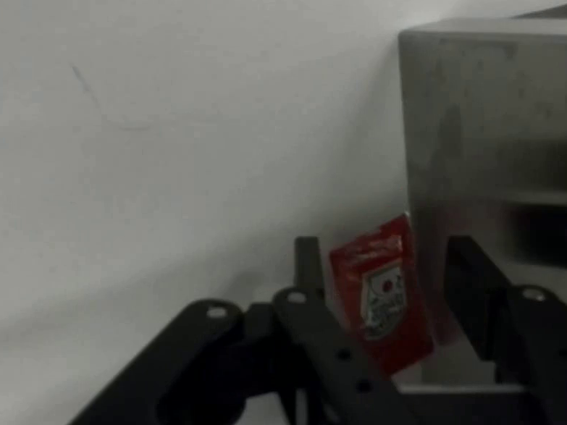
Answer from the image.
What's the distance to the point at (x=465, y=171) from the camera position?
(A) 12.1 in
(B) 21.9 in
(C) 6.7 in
C
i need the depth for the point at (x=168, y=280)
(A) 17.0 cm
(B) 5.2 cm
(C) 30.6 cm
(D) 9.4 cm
A
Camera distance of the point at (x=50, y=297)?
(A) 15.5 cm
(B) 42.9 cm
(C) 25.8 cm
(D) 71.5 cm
A
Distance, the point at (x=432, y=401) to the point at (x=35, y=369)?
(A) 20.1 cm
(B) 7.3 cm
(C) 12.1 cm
C
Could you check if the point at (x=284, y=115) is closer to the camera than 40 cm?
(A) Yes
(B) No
A
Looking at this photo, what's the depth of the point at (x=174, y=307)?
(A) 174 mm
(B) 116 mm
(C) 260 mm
A
